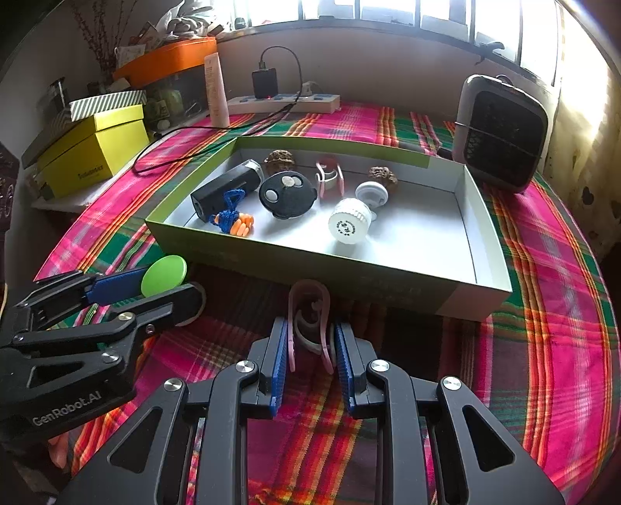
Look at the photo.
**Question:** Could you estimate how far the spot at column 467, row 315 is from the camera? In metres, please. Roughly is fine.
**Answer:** About 0.12 m from the camera.

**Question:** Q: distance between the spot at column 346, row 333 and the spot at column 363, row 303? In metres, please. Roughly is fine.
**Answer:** Around 0.04 m.

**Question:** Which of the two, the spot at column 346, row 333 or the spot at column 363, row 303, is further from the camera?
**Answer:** The spot at column 363, row 303 sits farther back.

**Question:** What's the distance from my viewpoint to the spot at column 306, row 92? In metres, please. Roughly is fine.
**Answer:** It's roughly 0.39 m from the lens.

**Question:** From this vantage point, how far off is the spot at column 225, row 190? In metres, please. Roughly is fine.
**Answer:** Its depth is about 0.18 m.

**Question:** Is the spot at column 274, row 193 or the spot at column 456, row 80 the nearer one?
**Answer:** It looks like the spot at column 274, row 193 is nearer.

